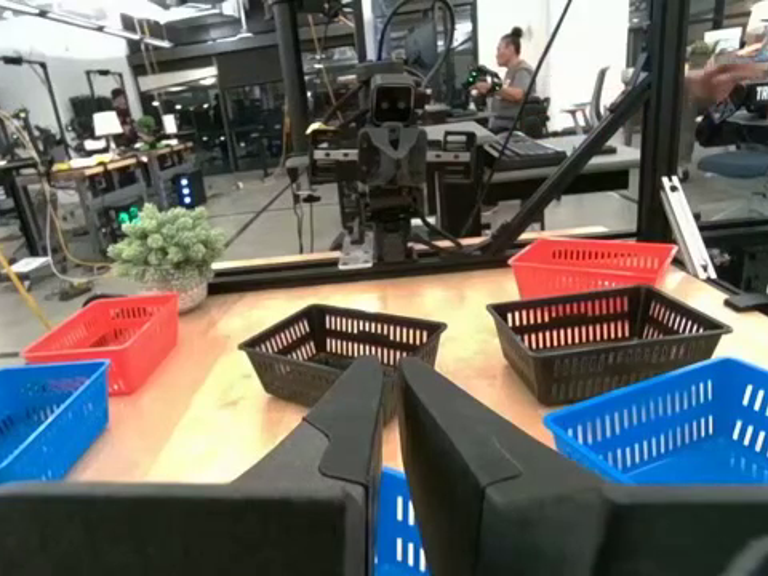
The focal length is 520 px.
Question: How far ahead along the tool axis is the askew black basket at (295,365) from the TCP? Use meters. Leave out the unit.
Answer: 0.291

Question: Side of the askew black basket at (295,365) with respect to the end effector: left or right?
Answer: left

